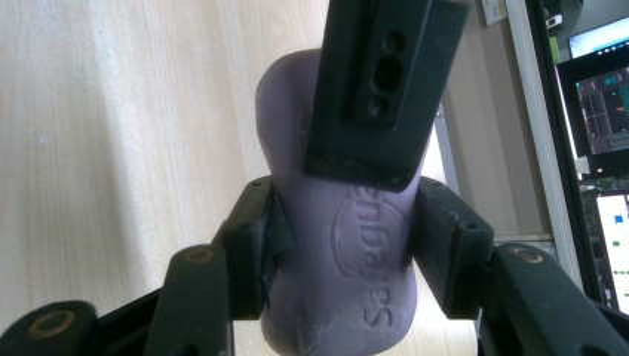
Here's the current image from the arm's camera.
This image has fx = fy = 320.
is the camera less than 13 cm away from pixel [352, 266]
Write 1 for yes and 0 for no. 1
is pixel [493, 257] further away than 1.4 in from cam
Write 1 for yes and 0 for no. 1
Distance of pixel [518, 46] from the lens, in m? 1.353 m.
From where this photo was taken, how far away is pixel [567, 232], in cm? 124.6 cm, roughly.
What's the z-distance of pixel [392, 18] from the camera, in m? It's about 0.059 m away.
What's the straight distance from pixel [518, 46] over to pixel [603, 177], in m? I get 0.884 m.
